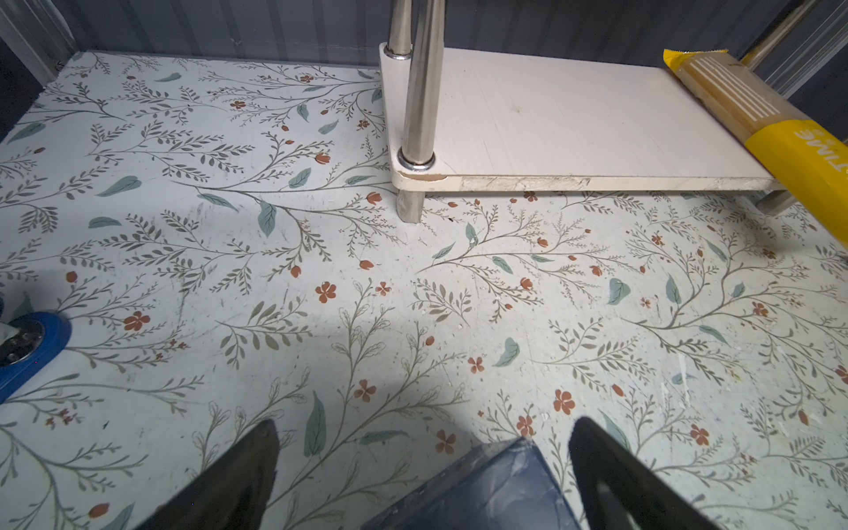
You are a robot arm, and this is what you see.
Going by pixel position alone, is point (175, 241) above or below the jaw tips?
above

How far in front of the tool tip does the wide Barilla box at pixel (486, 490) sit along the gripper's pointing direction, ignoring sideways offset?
0.9 cm

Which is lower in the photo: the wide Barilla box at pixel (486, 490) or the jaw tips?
the wide Barilla box at pixel (486, 490)

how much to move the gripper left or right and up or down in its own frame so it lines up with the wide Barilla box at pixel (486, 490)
right 2.6 cm and down 4.5 cm

